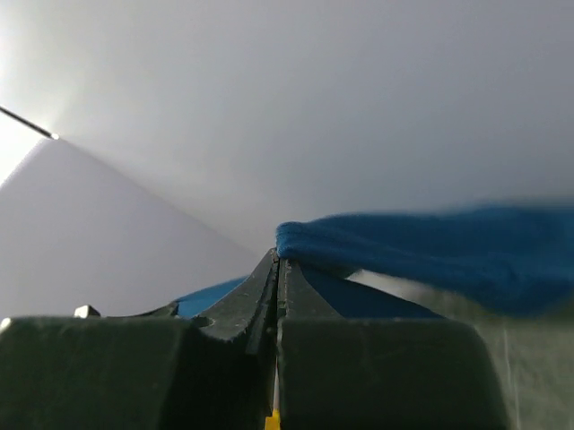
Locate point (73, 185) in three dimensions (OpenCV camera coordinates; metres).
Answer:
(-0.545, -0.068, 0.866)

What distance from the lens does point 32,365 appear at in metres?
0.03

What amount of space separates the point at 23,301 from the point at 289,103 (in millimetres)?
745

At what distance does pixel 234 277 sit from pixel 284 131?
0.58 metres

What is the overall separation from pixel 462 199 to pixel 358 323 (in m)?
0.52

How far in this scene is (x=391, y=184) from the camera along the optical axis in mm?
531

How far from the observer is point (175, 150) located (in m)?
0.70

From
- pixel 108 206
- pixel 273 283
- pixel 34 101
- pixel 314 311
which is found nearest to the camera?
pixel 314 311

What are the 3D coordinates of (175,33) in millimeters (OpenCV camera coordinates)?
(-154, -233, 453)

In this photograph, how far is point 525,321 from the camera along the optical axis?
1.803 feet

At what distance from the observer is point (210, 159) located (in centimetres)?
67.8

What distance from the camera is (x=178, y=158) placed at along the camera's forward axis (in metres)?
0.72

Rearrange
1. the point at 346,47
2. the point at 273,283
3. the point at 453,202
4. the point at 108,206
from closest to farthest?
the point at 273,283 < the point at 346,47 < the point at 453,202 < the point at 108,206

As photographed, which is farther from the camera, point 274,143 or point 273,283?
point 274,143

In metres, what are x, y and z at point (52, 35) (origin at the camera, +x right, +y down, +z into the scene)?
(-0.382, -0.281, 0.552)

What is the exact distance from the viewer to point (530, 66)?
1.055ft

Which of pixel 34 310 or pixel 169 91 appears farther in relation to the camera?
pixel 34 310

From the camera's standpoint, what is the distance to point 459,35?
32.3 centimetres

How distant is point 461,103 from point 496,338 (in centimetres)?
40.6

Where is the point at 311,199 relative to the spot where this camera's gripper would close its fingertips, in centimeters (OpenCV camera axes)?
(3.8, -4.4, 50.6)

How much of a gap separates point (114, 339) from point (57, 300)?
0.94m

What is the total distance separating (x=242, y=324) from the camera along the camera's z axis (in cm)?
7.2

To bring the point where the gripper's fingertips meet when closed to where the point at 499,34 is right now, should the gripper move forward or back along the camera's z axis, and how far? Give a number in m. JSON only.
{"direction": "forward", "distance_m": 0.161}

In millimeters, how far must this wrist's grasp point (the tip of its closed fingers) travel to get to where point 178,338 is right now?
116

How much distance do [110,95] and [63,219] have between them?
38.4 centimetres

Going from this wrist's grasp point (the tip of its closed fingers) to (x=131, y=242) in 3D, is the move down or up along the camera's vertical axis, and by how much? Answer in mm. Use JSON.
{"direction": "down", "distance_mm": 56}
